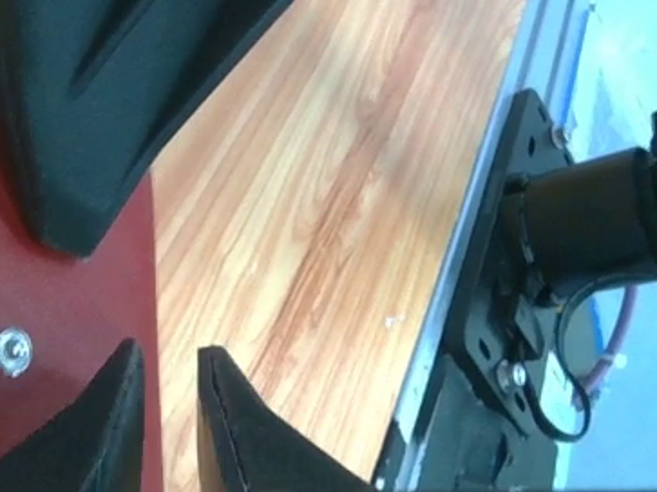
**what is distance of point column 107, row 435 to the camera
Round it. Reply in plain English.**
Around 9 cm.

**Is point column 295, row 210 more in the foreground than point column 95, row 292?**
No

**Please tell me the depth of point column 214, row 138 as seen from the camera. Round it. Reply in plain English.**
25 cm or so.

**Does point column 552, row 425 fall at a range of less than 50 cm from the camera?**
Yes

